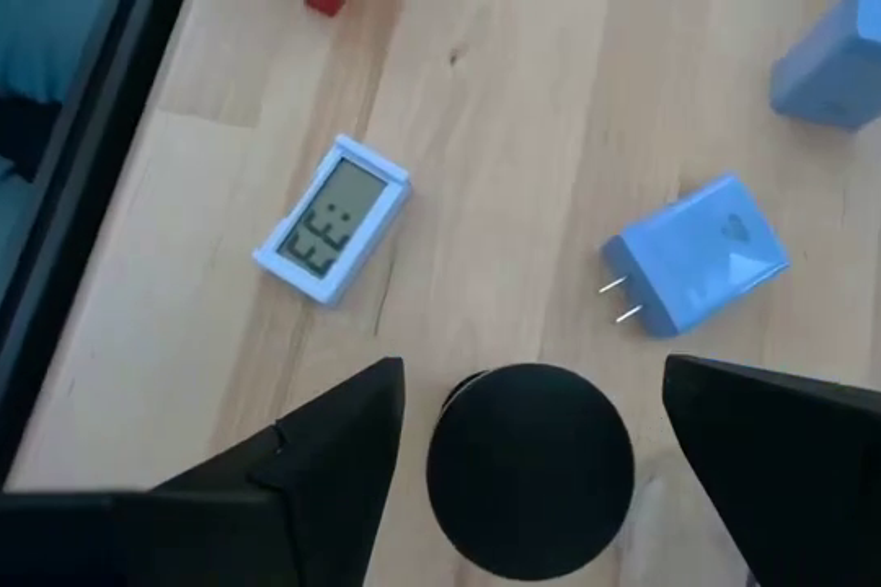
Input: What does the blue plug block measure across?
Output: 0.043 meters
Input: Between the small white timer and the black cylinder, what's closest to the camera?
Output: The black cylinder
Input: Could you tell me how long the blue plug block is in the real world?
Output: 0.061 meters
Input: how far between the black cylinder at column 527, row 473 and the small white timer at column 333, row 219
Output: 0.140 meters
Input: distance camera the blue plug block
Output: 0.201 meters
